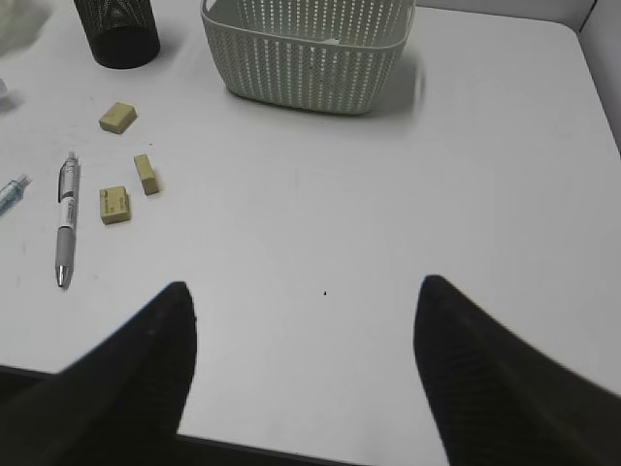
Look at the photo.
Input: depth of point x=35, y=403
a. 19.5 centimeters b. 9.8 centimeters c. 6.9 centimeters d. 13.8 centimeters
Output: c
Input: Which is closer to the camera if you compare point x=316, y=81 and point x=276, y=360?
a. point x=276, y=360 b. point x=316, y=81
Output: a
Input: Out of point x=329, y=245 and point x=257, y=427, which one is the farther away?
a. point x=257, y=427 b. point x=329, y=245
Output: b
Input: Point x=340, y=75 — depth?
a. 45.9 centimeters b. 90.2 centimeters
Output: a
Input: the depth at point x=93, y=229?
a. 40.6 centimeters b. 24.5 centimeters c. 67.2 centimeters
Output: a
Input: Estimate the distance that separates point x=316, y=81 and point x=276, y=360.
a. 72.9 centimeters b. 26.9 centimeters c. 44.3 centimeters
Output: b
